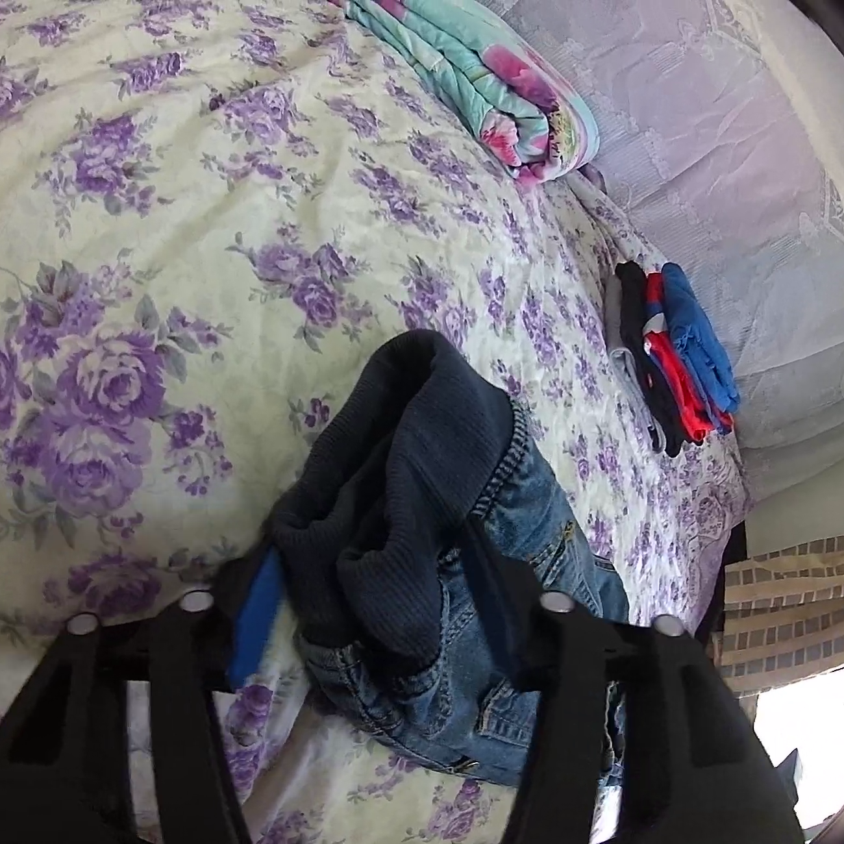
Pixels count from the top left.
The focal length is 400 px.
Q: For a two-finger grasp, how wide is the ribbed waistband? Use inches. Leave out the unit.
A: 2.0
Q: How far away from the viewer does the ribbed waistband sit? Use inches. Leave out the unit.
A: 4.7
